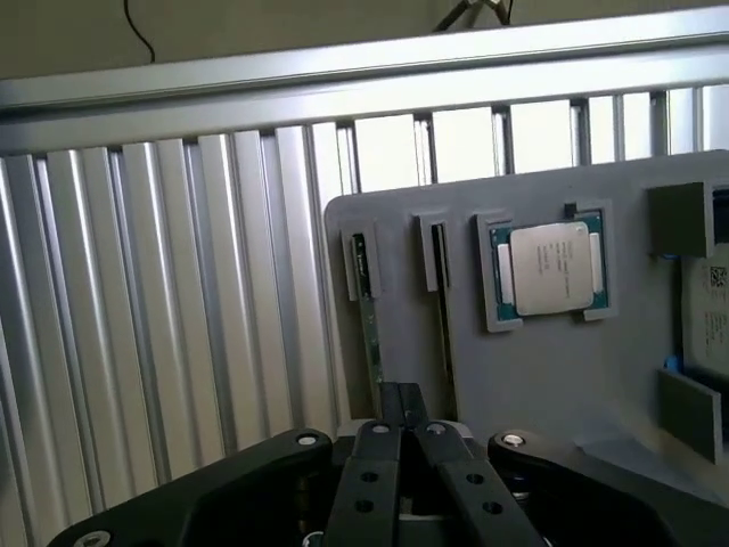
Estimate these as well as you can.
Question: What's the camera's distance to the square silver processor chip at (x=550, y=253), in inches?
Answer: approx. 8.3in

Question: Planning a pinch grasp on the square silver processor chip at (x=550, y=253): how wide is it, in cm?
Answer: approx. 3.7cm

